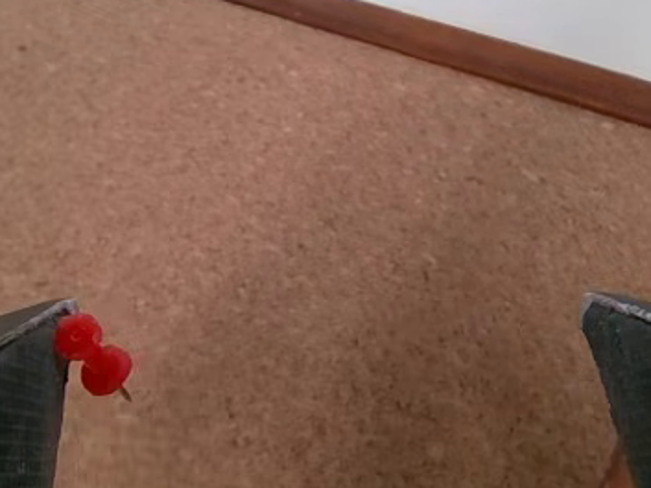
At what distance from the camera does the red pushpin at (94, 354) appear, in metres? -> ~0.098 metres
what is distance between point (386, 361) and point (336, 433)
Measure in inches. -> ~0.9 inches
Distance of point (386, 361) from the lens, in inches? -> ~7.0 inches
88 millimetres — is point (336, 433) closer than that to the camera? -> no
